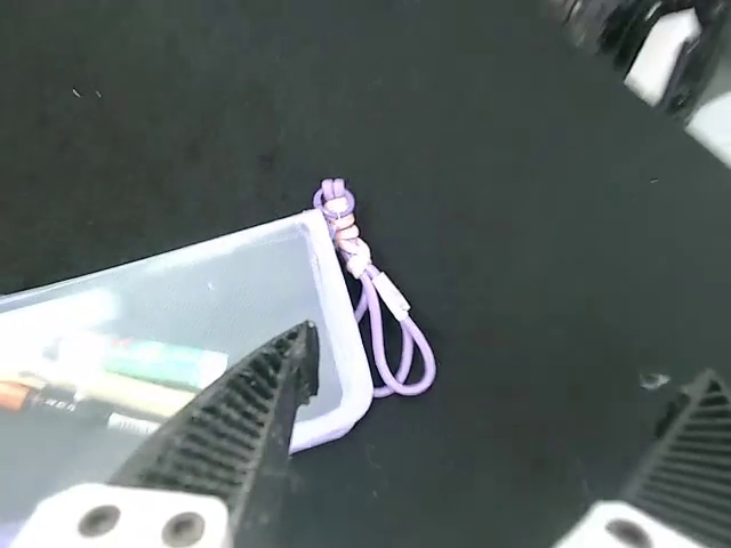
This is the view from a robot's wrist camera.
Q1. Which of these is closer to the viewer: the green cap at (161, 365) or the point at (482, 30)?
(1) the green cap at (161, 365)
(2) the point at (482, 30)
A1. 1

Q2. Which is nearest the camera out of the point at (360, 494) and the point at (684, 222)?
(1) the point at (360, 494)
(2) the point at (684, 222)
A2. 1

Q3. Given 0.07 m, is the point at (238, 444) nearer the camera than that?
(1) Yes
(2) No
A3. 2

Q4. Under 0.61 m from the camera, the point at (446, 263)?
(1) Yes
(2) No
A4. 1

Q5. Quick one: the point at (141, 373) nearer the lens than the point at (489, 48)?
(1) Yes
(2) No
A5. 1

